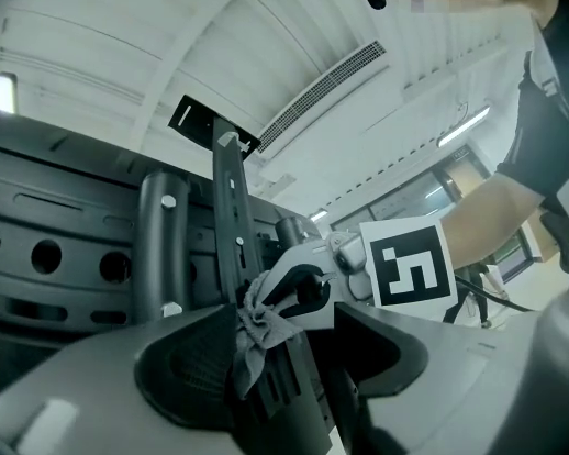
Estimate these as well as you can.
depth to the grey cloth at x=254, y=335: 0.136 meters
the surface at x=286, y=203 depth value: 3.030 meters
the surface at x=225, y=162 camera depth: 0.299 meters
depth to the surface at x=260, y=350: 0.134 meters
